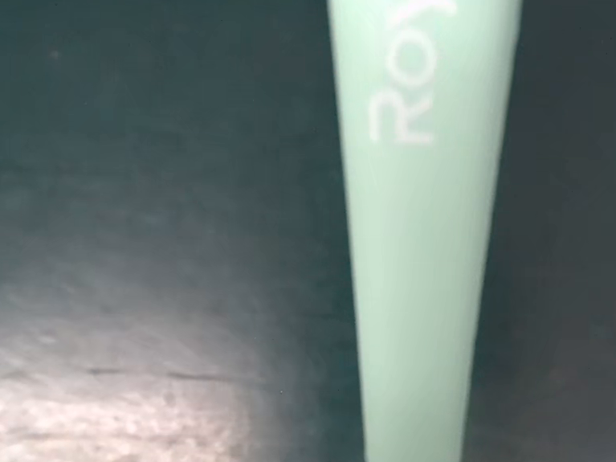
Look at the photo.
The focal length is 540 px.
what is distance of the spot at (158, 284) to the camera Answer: 9.1 centimeters
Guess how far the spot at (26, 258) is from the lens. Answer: 9.2 centimeters
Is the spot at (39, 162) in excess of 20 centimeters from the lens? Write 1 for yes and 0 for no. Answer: 0
